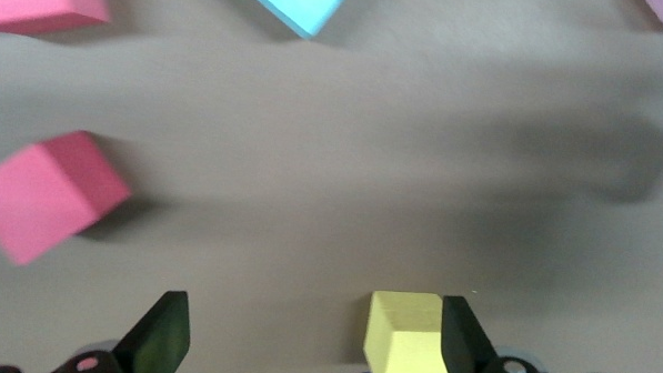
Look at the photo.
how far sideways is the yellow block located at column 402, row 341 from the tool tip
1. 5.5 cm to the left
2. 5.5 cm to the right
2.

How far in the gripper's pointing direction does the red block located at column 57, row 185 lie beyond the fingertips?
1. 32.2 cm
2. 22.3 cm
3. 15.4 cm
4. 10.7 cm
4.

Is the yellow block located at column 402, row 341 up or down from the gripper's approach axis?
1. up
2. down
2.

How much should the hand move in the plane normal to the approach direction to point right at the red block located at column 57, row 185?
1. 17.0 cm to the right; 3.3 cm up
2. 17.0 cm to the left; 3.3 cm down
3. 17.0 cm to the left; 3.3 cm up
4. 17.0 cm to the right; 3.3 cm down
3.

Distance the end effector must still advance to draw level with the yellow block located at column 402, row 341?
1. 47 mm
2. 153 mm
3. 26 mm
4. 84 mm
2.

